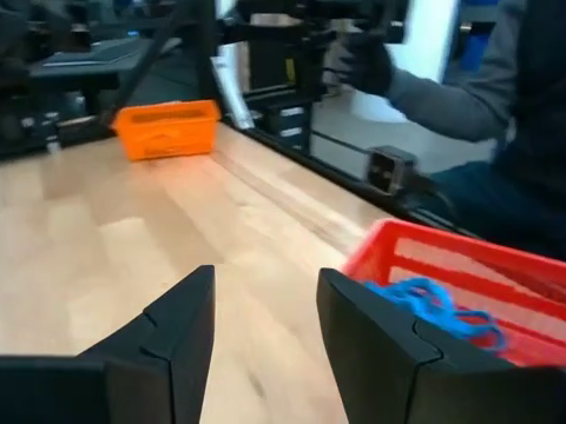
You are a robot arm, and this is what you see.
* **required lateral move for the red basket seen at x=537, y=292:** Right
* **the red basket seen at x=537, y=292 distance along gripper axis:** 13.2cm
